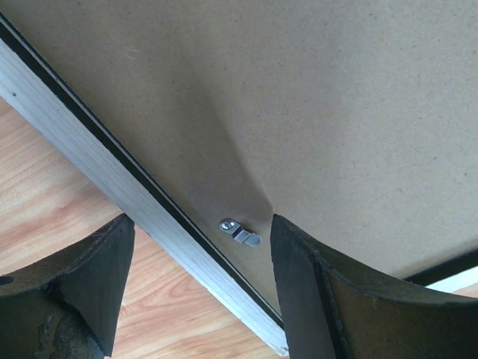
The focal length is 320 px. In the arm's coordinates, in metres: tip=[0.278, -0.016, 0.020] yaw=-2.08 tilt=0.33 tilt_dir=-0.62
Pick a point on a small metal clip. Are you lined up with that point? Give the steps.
Small metal clip: pixel (246, 237)
Going straight down, the gripper lands at: (201, 213)
Gap right in the image: about 0.022 m
Gap up in the image: about -0.015 m
Image right, in the arm's axes = (cos(yaw), sin(yaw)) = (cos(-2.08), sin(-2.08)) = (-0.487, -0.873)
Image up, in the arm's axes = (-sin(yaw), cos(yaw)) = (0.873, -0.487)
Move = gap right * image right + gap up * image up = 0.022 * (-0.487, -0.873) + (-0.015) * (0.873, -0.487) = (-0.024, -0.012) m
Goal = tip + move = (0.278, -0.016) + (-0.024, -0.012) = (0.254, -0.028) m
Length of the move = sqrt((-0.024)^2 + (-0.012)^2) = 0.027 m
Lined up (within 0.02 m)? 0.027 >= 0.02, so no
